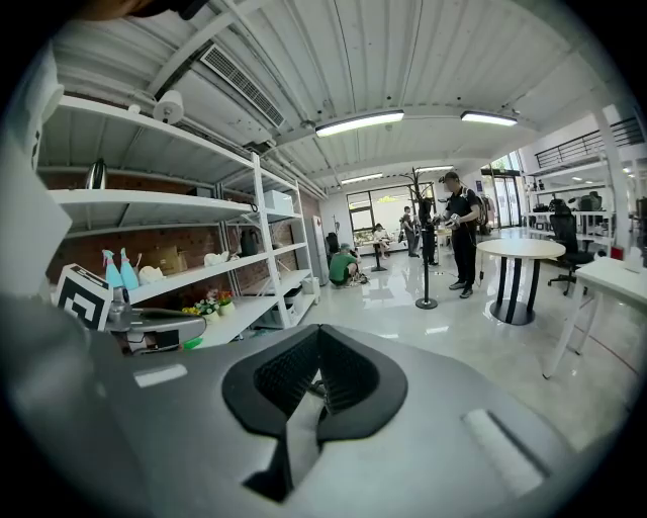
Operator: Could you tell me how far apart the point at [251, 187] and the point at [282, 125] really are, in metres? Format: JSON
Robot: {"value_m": 1.171}
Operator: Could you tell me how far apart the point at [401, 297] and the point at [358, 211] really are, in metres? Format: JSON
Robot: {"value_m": 3.835}
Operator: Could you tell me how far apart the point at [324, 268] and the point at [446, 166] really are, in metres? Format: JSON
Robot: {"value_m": 4.404}
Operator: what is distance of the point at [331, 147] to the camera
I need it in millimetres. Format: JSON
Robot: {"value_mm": 2742}
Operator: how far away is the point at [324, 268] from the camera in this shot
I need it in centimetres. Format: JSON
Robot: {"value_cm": 323.5}
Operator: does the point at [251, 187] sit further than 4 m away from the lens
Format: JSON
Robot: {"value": false}
